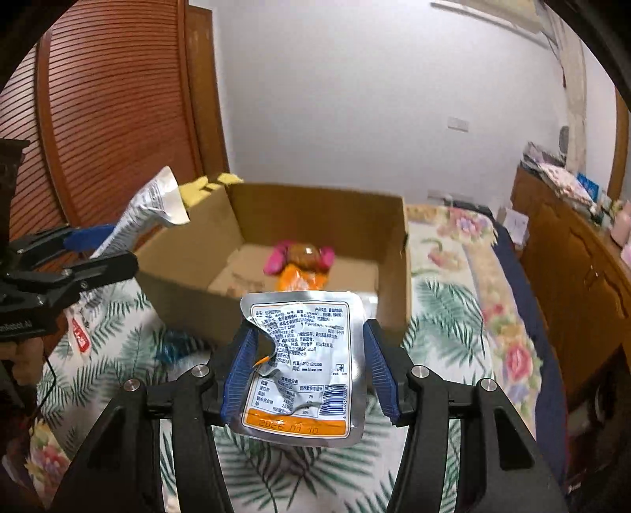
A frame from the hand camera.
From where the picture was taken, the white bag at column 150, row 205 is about 12.9 cm away.
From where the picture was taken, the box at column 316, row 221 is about 39.6 cm away.
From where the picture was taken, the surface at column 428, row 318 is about 30.6 cm away.
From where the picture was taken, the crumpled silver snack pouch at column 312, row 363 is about 10.6 cm away.
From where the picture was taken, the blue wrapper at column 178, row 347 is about 28.1 cm away.
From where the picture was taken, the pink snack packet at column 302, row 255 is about 38.4 cm away.
